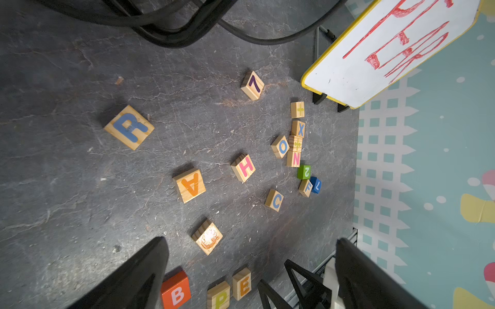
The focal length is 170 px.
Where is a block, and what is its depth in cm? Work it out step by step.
Position in the image: (128, 127)
Opposite edges: (119, 139), (140, 115)
Apparent size = √((140 - 119)² + (139 - 115)²) = 32 px
True size ≈ 2.9 cm
Depth = focal length · true size / apparent size = 170 · 2.9 / 32 = 15.4 cm
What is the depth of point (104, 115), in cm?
16.2
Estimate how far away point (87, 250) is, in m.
0.159
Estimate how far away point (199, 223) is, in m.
0.233
